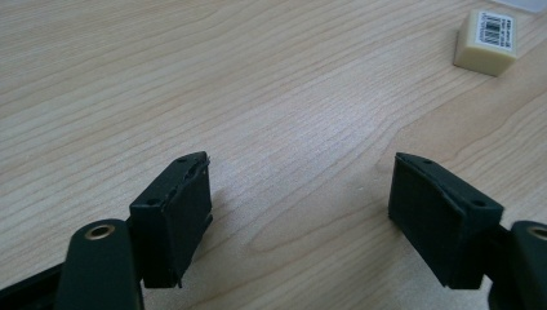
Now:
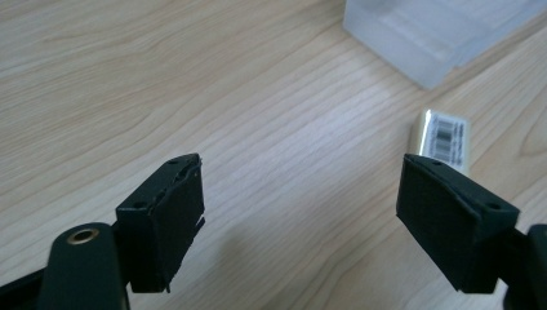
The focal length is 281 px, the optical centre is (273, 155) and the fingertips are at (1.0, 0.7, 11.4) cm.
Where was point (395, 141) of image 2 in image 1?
[444, 41]
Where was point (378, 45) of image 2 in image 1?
out of view
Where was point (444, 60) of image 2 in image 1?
out of view
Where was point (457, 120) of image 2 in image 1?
[504, 17]
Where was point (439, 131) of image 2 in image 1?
[488, 23]
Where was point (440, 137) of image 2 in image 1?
[489, 27]
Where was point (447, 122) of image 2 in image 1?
[494, 18]
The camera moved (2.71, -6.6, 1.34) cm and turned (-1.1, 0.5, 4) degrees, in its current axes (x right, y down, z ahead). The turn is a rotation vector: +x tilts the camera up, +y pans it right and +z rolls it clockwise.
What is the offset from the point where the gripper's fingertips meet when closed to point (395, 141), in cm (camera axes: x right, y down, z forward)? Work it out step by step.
Same point in image 1: (444, 41)
Lens distortion: small
With the camera's turn undone = (444, 41) rotated by (1.1, -0.5, -4) degrees = (434, 24)
Parallax in y = 24 - 141 = -117 px
Pixels from centre = 24 - 155 = -131 px
Depth = (focal length * move down - pixels from centre * move ahead) / parallax = (281 * (-6.6) - (-131) * 1.34) / (-117) = (-1854.6 - (-175.54)) / (-117) = -1679.06 / (-117) = 14.4 cm
Right of the camera = (x - centre x) * depth / focal length = (395 - 273) * 14.4 / 281 = 6.3 cm
Down from the camera = (y - centre y) * depth / focal length = (141 - 155) * 14.4 / 281 = -0.7 cm
Offset = (right, down, depth) - fingertips = (6.3, -0.7, 14.4) - (1.0, 0.7, 11.4) = (5.3, -1.4, 3.0) cm
Between the fingers? no
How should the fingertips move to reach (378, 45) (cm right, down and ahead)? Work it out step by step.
Same point in image 1: out of view, so can't triangulate
Estimated depth ~ 16.4 cm
Right of the camera = (x - centre x) * depth / focal length = (378 - 273) * 16.4 / 281 = 6.1 cm
Down from the camera = (y - centre y) * depth / focal length = (45 - 155) * 16.4 / 281 = -6.4 cm
Offset = (right, down, depth) - fingertips = (6.1, -6.4, 16.4) - (1.0, 0.7, 11.4) = (5.1, -7.1, 5.0) cm
Between the fingers? no
